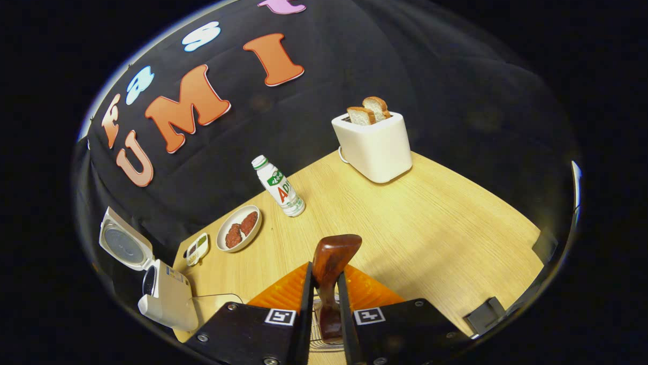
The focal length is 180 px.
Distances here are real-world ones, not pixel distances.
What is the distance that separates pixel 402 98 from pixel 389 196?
0.566 m

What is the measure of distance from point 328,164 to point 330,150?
12.5cm

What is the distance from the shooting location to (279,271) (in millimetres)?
310

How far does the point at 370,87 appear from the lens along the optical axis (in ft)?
1.891

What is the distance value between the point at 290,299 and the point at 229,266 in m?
0.434

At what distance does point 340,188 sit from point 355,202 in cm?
7.9

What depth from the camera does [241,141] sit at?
1.906ft

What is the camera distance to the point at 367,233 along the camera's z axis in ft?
0.995

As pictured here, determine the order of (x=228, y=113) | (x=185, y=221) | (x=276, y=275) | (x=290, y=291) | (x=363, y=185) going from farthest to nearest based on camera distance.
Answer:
(x=185, y=221) → (x=228, y=113) → (x=363, y=185) → (x=276, y=275) → (x=290, y=291)

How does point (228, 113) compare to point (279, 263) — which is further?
point (228, 113)

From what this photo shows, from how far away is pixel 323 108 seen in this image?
59.4 centimetres

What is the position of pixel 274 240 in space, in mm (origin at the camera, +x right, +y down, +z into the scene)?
(-127, 166, 400)

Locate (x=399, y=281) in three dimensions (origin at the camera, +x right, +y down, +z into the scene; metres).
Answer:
(0.114, 0.165, 0.197)

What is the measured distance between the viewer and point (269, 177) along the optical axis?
0.367 m

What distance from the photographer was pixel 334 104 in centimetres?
59.2

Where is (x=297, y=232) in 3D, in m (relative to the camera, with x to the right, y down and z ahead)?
(-0.064, 0.135, 0.388)

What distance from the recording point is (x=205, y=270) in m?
0.400

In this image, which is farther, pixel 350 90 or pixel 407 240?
pixel 350 90

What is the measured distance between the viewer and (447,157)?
649mm

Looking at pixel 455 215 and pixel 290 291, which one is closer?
pixel 290 291

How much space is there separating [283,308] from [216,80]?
0.712 m

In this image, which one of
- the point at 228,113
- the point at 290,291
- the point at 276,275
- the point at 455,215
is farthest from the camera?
the point at 228,113

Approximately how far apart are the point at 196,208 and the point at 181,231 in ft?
0.913
